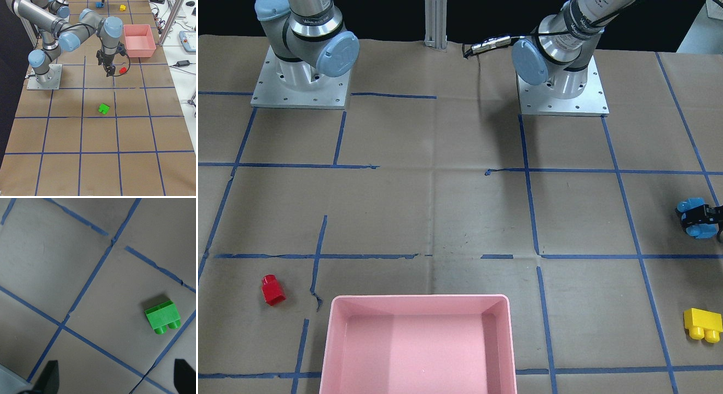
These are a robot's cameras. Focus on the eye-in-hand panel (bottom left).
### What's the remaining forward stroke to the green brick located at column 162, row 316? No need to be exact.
24 cm from the fingertips.

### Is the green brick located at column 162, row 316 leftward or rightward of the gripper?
Pretty sure it's right.

